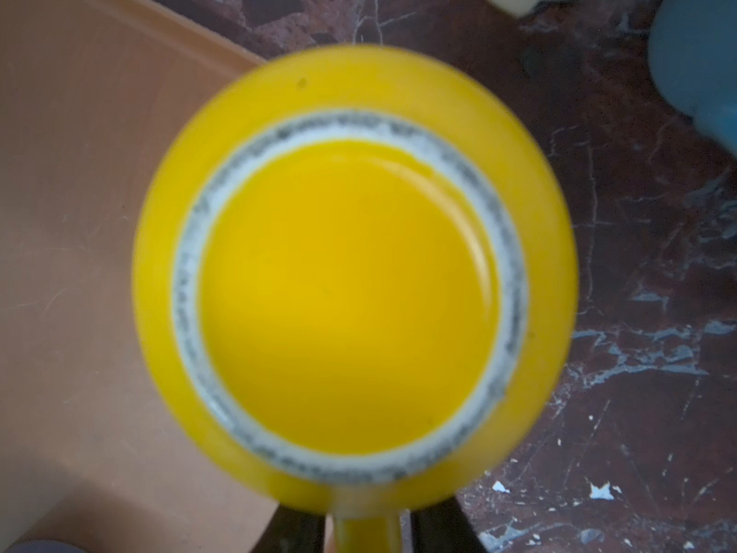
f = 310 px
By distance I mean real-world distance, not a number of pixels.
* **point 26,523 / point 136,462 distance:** 7.5 centimetres
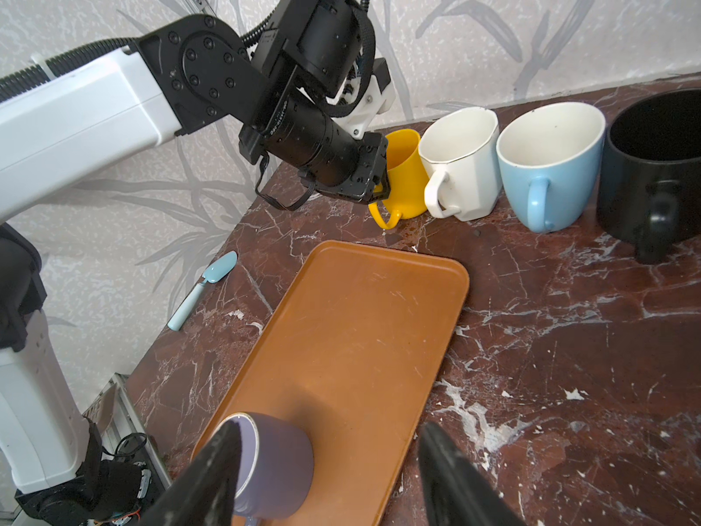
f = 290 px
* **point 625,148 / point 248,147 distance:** 34.3 centimetres
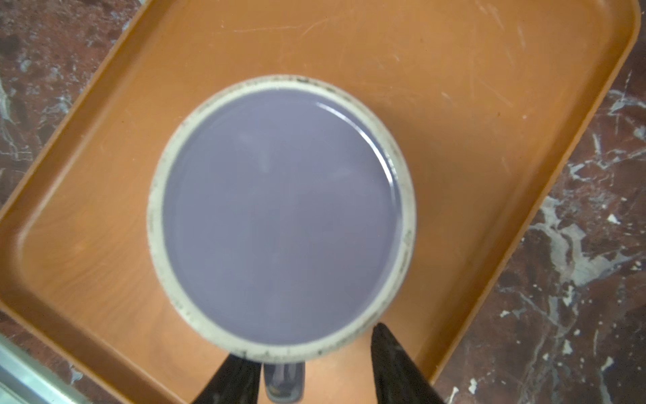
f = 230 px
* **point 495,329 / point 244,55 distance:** 24.0 centimetres
